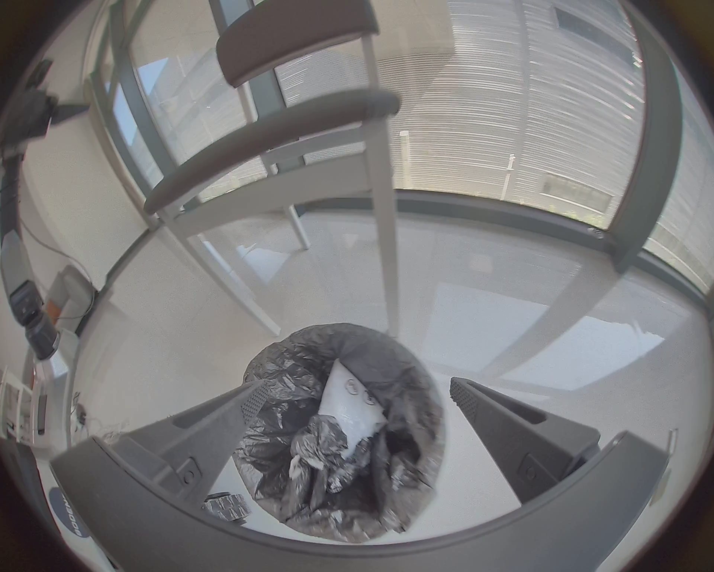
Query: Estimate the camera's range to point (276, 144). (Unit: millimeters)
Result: 143 millimeters
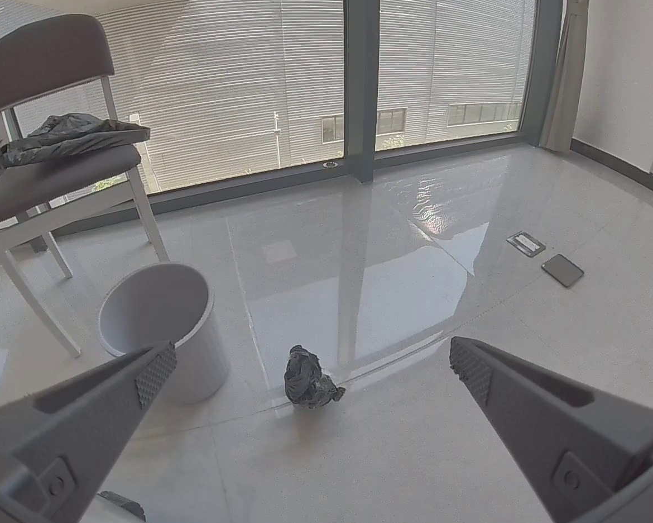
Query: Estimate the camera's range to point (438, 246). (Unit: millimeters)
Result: 971 millimeters
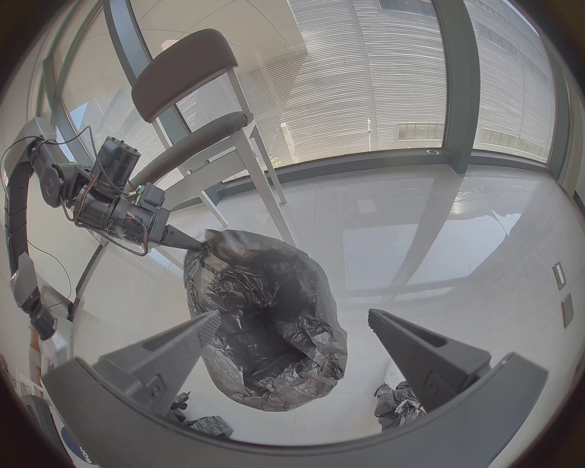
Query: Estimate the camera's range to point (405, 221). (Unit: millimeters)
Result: 489 millimeters
